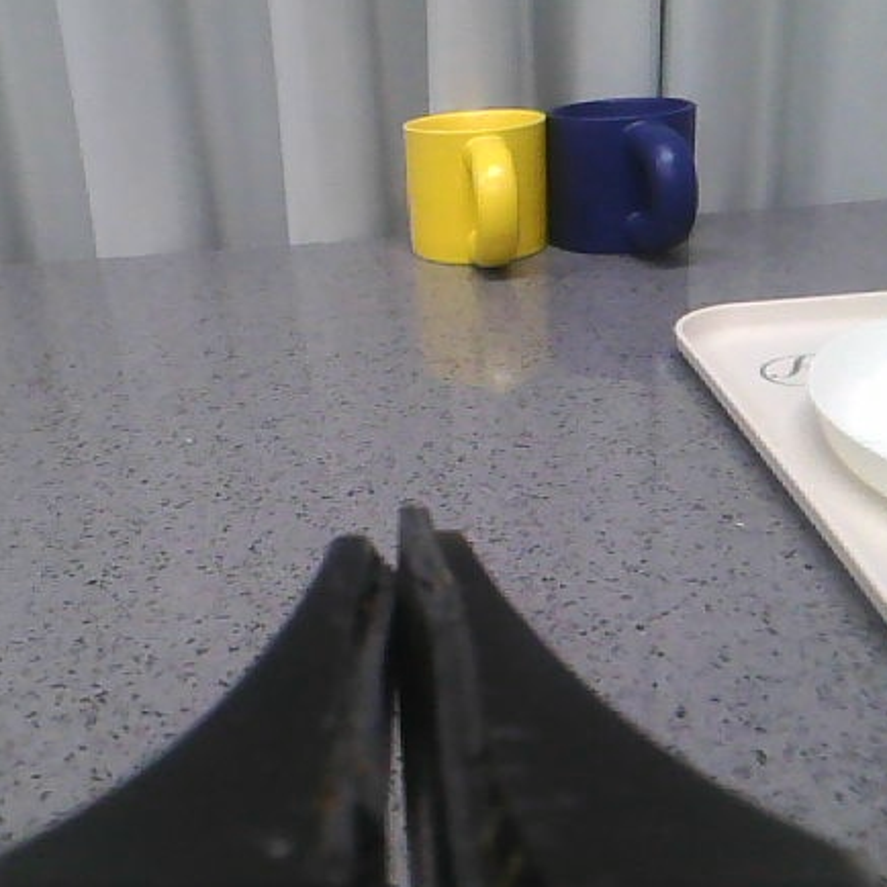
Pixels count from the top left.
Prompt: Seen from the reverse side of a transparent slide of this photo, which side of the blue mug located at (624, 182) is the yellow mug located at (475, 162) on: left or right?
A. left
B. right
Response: B

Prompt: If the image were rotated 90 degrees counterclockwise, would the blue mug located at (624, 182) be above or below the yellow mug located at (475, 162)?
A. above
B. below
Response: A

